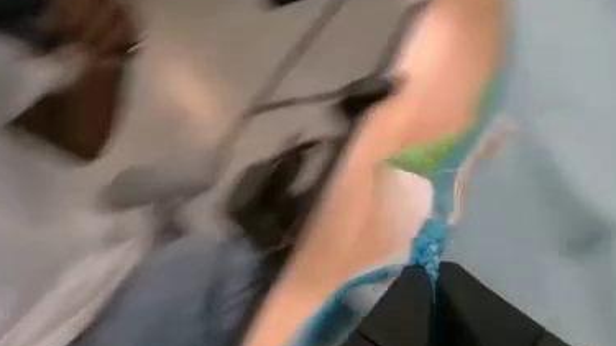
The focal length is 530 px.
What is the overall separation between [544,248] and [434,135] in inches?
6.04

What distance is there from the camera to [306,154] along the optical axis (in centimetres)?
39.4

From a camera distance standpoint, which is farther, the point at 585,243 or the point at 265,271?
the point at 265,271

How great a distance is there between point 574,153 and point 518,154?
2.7 centimetres

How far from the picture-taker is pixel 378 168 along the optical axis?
372mm

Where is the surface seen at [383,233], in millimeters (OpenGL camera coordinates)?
(47, -37, -320)

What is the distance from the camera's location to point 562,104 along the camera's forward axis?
10.69 inches

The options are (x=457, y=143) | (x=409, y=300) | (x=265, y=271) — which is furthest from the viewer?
(x=265, y=271)

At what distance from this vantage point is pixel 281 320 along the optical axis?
0.312 meters

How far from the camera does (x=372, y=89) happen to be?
0.446 meters

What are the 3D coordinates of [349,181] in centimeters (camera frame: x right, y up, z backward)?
(3.0, -0.6, -37.8)

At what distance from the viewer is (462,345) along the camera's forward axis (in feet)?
0.250

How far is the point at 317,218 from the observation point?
14.42 inches

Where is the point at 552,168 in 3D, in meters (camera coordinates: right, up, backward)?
(0.120, 0.002, -0.247)

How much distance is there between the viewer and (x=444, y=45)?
17.99 inches

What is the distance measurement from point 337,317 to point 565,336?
97 mm

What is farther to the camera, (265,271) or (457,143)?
(265,271)

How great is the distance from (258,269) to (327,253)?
0.165 ft

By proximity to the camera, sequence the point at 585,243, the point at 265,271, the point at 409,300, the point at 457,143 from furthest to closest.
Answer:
1. the point at 265,271
2. the point at 457,143
3. the point at 585,243
4. the point at 409,300

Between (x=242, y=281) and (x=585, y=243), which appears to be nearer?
(x=585, y=243)

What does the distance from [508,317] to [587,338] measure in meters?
0.151

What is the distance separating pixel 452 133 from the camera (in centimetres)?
35.8
